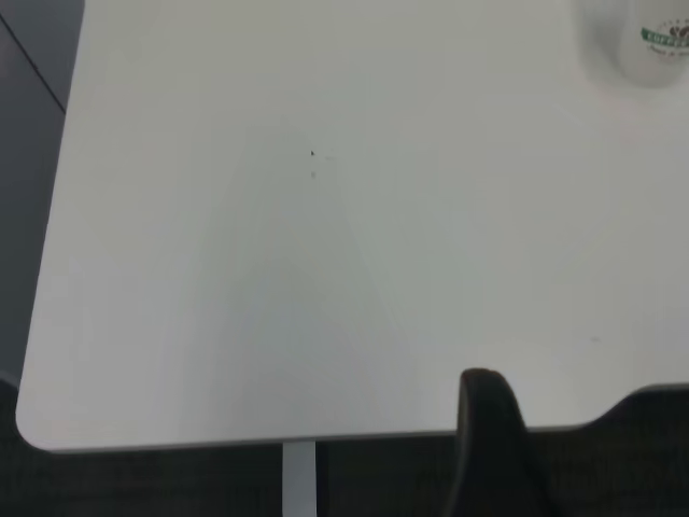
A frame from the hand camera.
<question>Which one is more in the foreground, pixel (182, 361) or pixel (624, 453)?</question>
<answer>Pixel (182, 361)</answer>
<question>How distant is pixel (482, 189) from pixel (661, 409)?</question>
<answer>85 centimetres</answer>
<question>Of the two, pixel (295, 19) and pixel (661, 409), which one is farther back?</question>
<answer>Pixel (661, 409)</answer>
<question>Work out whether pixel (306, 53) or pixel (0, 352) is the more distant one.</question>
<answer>Pixel (0, 352)</answer>
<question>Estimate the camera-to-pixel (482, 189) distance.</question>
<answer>53 centimetres</answer>
